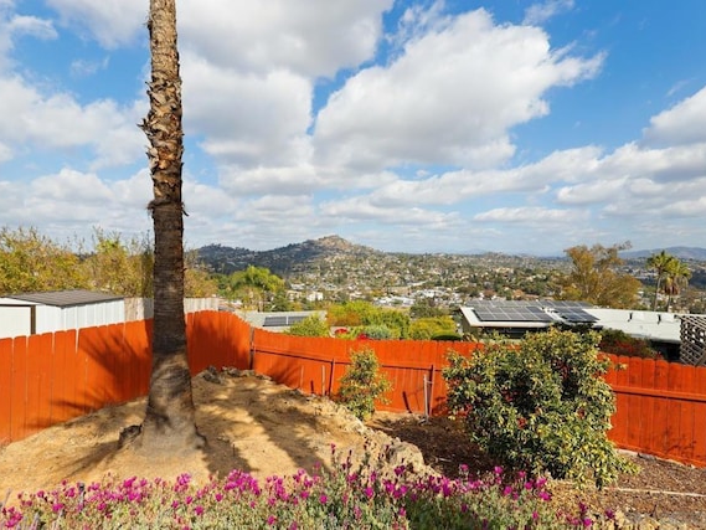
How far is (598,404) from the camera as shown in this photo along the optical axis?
6.16 meters

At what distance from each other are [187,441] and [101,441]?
1746mm

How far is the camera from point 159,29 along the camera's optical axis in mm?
6111

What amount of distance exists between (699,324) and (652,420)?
7.60 metres

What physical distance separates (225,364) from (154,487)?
8949 mm

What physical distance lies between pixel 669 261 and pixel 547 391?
1959 inches

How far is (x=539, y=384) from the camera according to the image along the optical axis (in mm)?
6093

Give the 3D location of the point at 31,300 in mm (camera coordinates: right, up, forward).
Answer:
(-6818, -770, 9399)

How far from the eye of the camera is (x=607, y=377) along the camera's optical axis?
8906mm

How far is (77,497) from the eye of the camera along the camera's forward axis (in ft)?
11.2

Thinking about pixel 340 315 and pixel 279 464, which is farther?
pixel 340 315

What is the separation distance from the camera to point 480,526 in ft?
10.7

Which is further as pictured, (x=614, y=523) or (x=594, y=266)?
(x=594, y=266)

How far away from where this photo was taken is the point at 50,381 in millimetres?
6986

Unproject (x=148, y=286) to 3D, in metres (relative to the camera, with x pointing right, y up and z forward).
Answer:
(-8.21, -0.86, 17.76)

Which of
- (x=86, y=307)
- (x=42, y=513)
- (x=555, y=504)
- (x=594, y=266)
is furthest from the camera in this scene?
(x=594, y=266)

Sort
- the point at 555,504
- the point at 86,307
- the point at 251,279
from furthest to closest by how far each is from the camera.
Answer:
the point at 251,279
the point at 86,307
the point at 555,504

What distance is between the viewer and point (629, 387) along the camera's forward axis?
8460 millimetres

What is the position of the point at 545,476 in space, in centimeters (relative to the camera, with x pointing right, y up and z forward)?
(258, -284, 594)

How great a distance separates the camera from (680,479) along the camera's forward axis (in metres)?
6.87

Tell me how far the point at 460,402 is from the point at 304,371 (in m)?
6.52

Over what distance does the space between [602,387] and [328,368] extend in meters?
7.29
